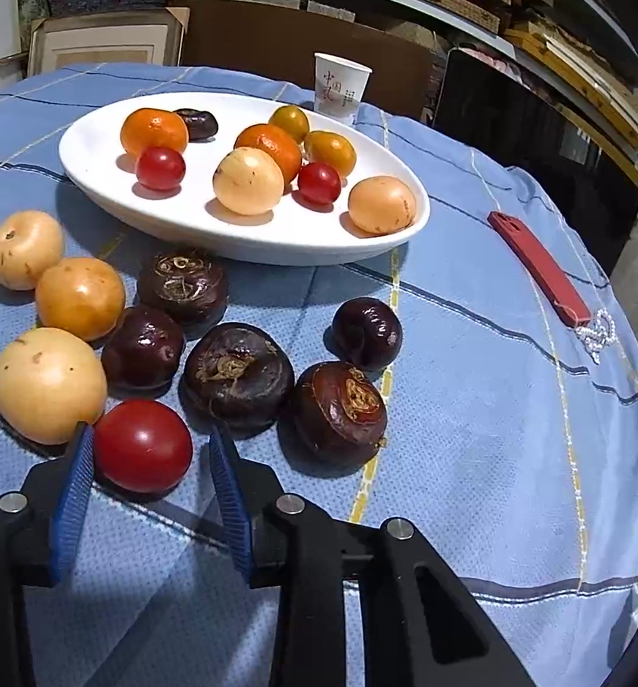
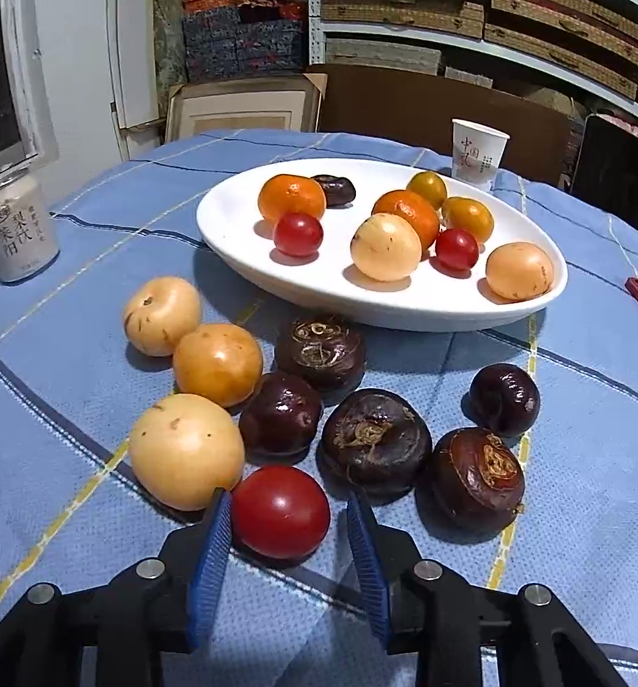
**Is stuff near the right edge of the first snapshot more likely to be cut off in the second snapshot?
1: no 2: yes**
2

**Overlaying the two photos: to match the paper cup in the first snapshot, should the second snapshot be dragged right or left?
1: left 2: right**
1

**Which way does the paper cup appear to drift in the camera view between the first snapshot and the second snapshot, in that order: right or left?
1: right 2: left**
1

